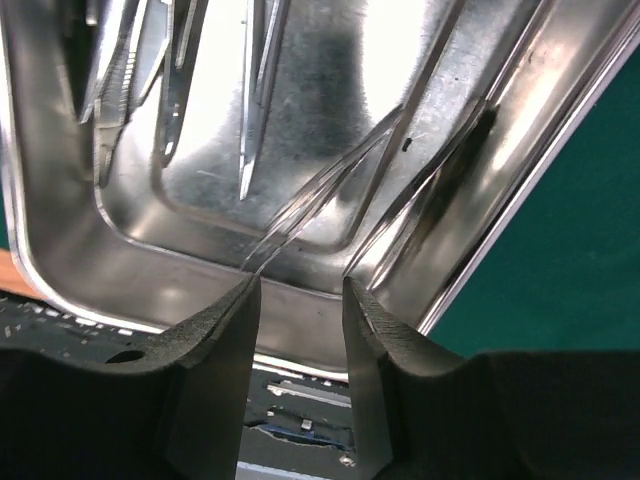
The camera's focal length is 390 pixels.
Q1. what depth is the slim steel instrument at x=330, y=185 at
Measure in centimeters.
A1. around 16.9cm

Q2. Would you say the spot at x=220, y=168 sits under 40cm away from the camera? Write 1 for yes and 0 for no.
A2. 1

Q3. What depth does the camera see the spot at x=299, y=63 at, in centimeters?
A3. around 14.1cm

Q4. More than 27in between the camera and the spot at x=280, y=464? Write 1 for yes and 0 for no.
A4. 0

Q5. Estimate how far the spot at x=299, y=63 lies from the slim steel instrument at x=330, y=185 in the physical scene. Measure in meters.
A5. around 0.051m

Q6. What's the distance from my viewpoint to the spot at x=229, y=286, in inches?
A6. around 7.4in

